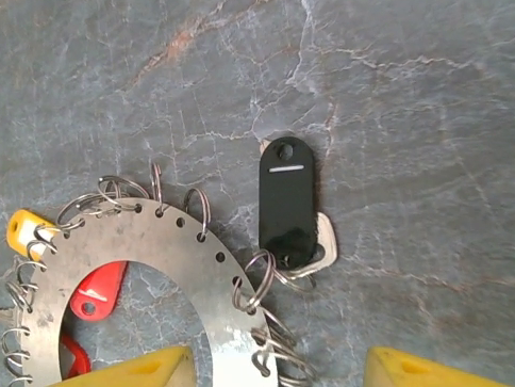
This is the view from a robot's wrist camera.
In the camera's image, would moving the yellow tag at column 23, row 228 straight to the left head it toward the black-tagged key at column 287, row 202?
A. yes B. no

B

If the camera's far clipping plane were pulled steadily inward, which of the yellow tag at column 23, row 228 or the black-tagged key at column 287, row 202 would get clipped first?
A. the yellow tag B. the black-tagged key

A

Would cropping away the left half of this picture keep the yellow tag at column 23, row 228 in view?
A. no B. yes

A

